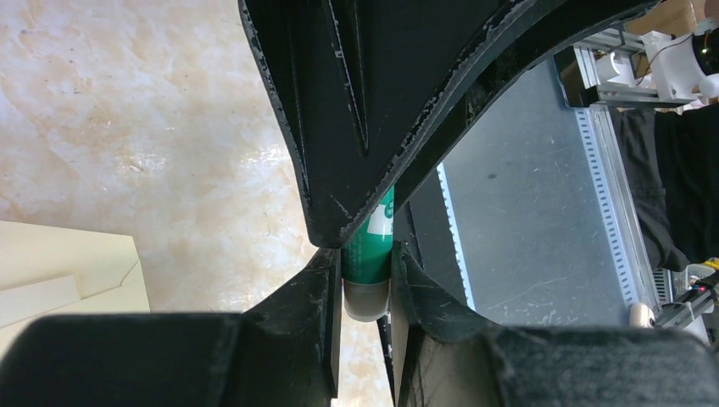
### How far back from the lens is the pale cream envelope near x=68, y=271?
25.4 cm

### What's the distance to the spot at pixel x=482, y=148 from the camera position?
49.9 cm

### is the spot at pixel x=569, y=283 closer than 90 cm to the camera
yes

### The spot at pixel x=499, y=84 or the spot at pixel x=186, y=59: which one is farther away from the camera?
the spot at pixel x=186, y=59

### So is the spot at pixel x=359, y=205 further from the camera than 8 cm, would you say?
yes

### If you stretched a string from the pale cream envelope near x=68, y=271 straight to the spot at pixel x=359, y=205, how long would it be?
26.0 cm

### Checking: how far is the spot at pixel x=685, y=61 from my camera right now?
77.0 cm

